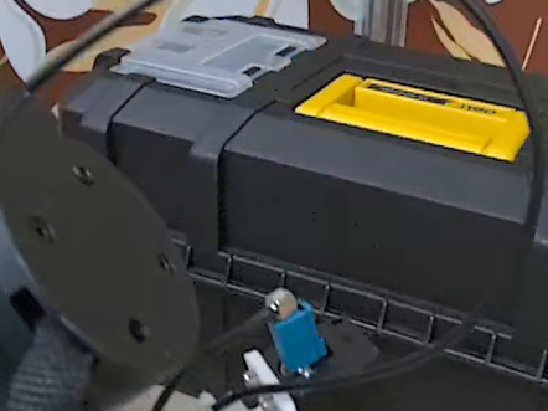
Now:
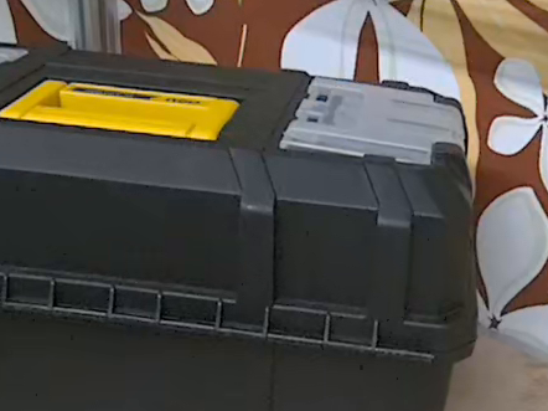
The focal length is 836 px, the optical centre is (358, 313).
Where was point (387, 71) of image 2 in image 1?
out of view
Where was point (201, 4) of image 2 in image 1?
out of view
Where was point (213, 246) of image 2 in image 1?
[497, 276]
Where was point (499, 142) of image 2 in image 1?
out of view
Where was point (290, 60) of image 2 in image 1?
out of view
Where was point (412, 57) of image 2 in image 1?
out of view
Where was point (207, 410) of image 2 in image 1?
out of view
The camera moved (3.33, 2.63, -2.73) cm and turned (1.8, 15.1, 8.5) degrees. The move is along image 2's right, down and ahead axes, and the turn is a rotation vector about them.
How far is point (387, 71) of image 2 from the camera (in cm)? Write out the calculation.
Match in image 1: out of view, so can't triangulate
Estimated depth ≈ 68.8 cm
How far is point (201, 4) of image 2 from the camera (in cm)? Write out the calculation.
Match in image 1: out of view, so can't triangulate
Estimated depth ≈ 78.3 cm
